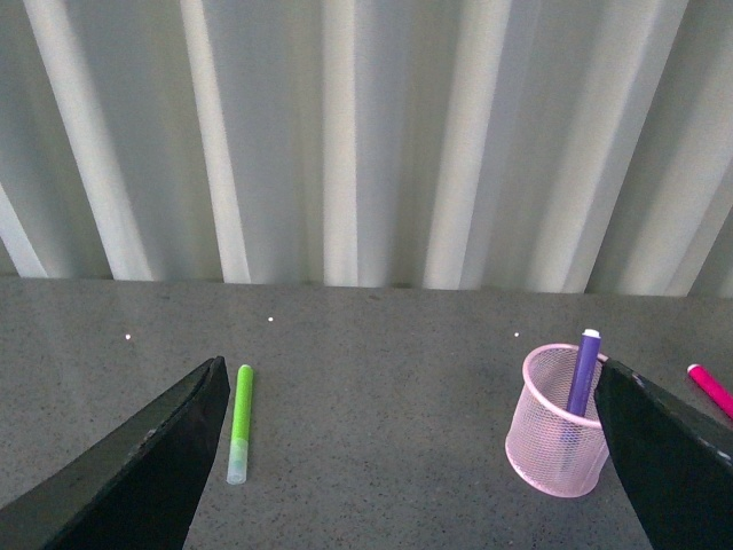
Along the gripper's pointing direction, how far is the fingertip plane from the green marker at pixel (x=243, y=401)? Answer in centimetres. 25.1 centimetres
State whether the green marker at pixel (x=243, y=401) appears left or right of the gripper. left
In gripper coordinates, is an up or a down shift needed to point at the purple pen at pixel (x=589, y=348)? down
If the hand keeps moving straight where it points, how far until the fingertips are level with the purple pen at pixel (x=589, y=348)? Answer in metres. 0.222 metres
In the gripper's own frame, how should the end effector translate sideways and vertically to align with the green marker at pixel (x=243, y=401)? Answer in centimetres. left 12.9 centimetres, down 25.6 centimetres
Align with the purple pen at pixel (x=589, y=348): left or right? right
